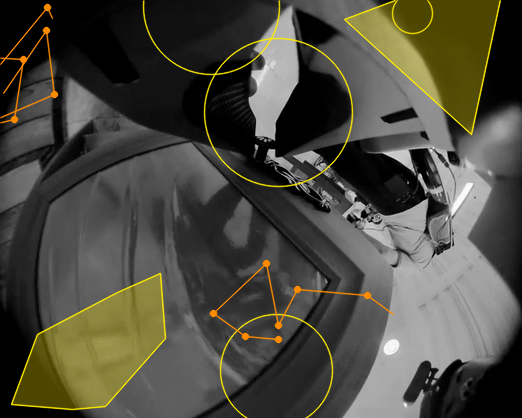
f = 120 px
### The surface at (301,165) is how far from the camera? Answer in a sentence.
From the lens, the surface at (301,165) is about 103.2 cm away.

